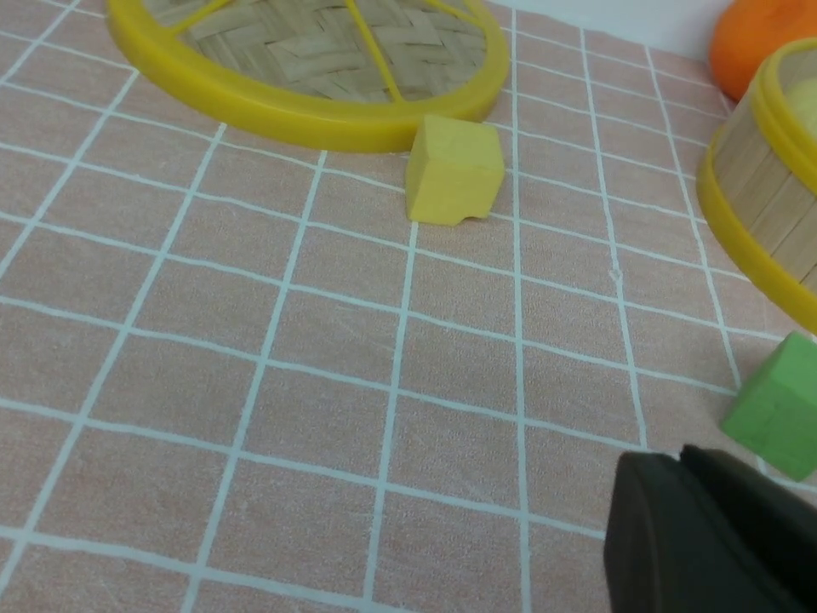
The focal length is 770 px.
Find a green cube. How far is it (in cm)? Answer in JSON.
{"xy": [796, 412], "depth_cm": 28.1}
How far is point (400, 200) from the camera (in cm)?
35.2
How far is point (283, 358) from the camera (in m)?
0.272
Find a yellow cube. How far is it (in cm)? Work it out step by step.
Location: (454, 180)
Edges: (446, 225), (463, 121)
Size in pixels = √((463 − 446)² + (225 − 121)²) = 105 px
Physical size ≈ 4.7 cm
Depth = focal length × physical size / size in pixels = 770 × 4.7 / 105 = 34.5 cm
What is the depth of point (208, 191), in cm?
32.4
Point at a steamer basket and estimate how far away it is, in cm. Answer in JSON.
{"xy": [791, 281], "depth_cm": 35.8}
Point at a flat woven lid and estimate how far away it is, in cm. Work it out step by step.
Location: (340, 42)
Edges: (145, 76), (506, 76)
Size in pixels = 506 − 145 = 361 px
Physical size ≈ 18.8 cm
Depth = focal length × physical size / size in pixels = 770 × 18.8 / 361 = 40.1 cm
